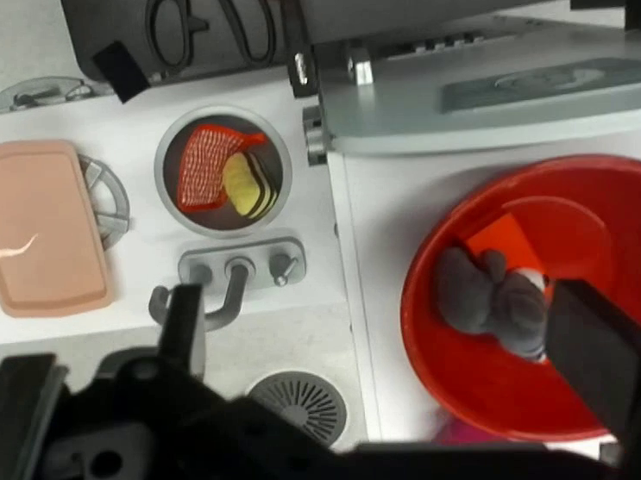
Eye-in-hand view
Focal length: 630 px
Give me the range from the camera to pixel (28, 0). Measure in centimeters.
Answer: 110 centimeters.
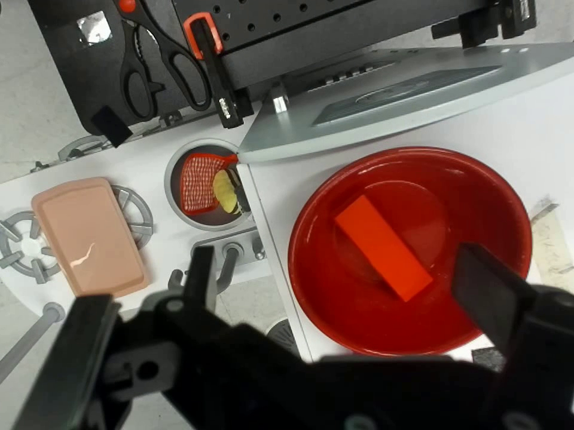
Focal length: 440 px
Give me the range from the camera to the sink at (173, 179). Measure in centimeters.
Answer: 73 centimeters.
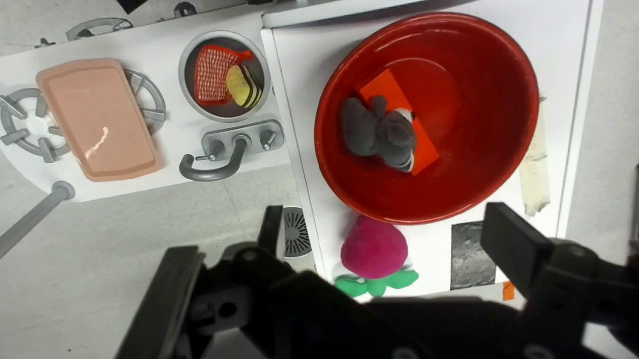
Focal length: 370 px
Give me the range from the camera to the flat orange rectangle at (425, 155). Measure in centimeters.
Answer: 31 centimeters.
